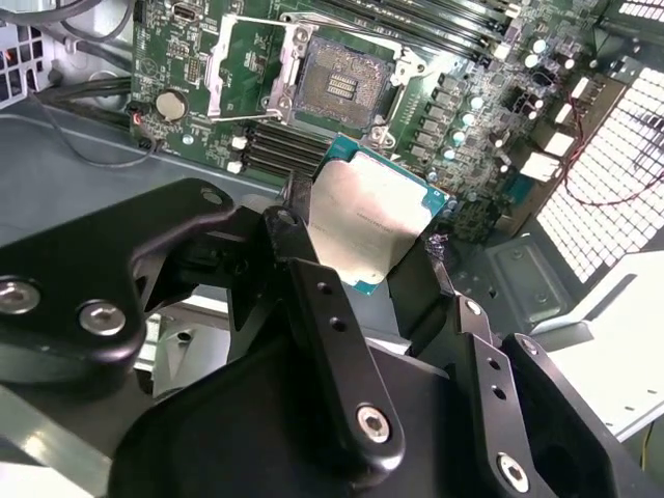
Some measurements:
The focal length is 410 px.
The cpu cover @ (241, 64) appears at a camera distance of 28.1 cm.
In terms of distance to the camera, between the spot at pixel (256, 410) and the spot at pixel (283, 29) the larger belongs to the spot at pixel (283, 29).
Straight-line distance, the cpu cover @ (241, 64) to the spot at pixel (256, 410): 26.8 cm.
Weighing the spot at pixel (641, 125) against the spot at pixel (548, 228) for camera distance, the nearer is the spot at pixel (641, 125).
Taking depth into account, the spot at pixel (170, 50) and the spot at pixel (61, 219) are 13.4 cm apart.
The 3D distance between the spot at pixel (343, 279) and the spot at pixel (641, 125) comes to 20.7 cm.
